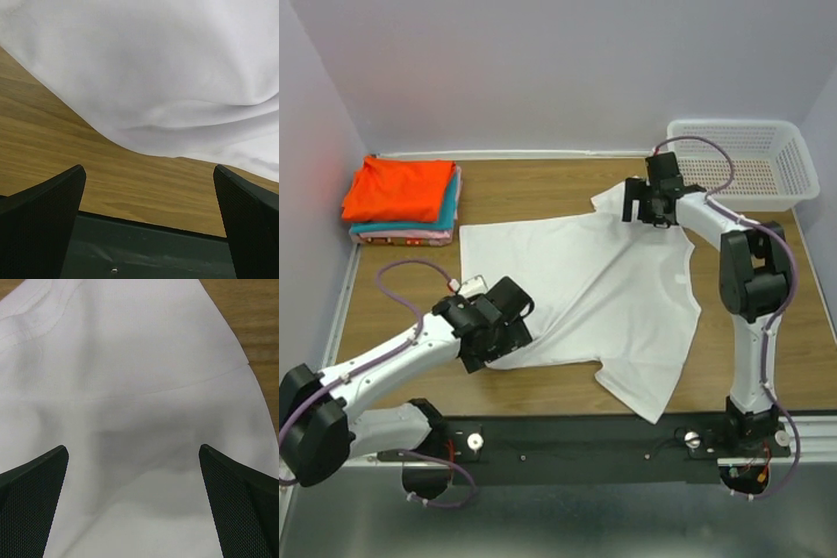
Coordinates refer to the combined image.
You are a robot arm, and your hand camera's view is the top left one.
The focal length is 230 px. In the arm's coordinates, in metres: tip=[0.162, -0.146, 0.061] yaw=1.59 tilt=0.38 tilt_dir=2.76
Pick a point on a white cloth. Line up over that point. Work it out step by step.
White cloth: at (191, 70)
Spot straight below the gripper: (140, 133)
Offset right in the image ≈ 0.040 m
Offset up in the image ≈ 0.052 m
Image right, in the arm's axes = (cos(yaw), sin(yaw)) = (cos(1.59), sin(1.59)) = (-0.019, 1.000)
Image up, in the arm's axes = (-sin(yaw), cos(yaw)) = (-1.000, -0.019)
Move = offset right * image right + offset up * image up = 0.040 * (-0.019, 1.000) + 0.052 * (-1.000, -0.019) = (-0.053, 0.039) m
Target = tip + move = (0.162, -0.146) + (-0.053, 0.039) = (0.109, -0.107) m
Distance to move = sqrt((-0.053)^2 + 0.039^2) = 0.066 m
Lined up to begin with (within 0.02 m)? 0.066 >= 0.02, so no
